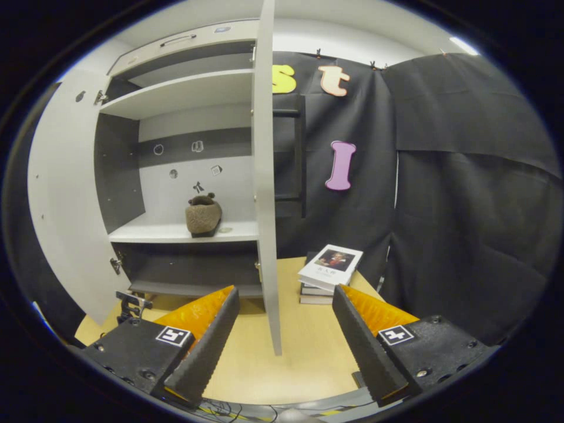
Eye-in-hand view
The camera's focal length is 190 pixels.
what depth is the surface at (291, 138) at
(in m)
Around 0.916 meters.
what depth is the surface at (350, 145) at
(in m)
Around 0.944 meters.
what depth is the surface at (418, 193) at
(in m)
Around 0.842 meters.
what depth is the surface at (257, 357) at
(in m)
Around 0.345 meters.
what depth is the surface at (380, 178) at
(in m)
Around 0.993 meters.
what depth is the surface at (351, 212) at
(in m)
Around 1.033 meters.
